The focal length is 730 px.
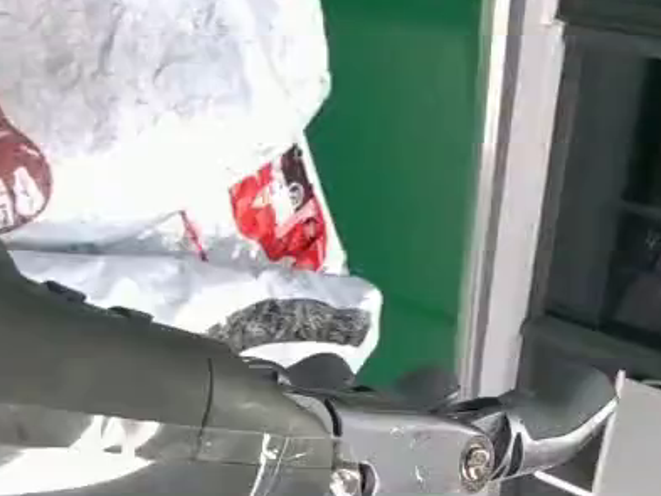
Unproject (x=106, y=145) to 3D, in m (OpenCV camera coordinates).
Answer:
(-0.093, -0.044, 0.321)

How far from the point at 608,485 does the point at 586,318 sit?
2.112ft

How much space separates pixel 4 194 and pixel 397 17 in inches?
14.97

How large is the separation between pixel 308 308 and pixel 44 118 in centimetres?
16.6

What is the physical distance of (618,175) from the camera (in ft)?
8.486

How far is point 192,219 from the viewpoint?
0.398 meters

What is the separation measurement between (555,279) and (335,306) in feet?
8.486

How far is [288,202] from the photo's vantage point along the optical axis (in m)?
0.459

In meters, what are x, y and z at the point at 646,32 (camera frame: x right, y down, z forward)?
(1.065, -0.726, 2.295)

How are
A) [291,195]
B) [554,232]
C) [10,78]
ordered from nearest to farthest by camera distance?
1. [10,78]
2. [291,195]
3. [554,232]

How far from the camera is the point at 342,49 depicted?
536 millimetres

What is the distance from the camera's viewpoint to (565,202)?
2717 millimetres

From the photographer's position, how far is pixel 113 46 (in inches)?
12.21

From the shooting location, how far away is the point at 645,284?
8.747ft

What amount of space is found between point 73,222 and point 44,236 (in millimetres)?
13

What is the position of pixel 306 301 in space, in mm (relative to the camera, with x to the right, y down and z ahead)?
(-11, 29, 402)

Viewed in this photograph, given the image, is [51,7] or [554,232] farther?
[554,232]

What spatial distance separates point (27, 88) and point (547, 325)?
279.1 centimetres

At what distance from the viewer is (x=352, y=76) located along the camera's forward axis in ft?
1.835

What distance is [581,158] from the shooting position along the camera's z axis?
2642 millimetres

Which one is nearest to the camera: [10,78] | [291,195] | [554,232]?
[10,78]
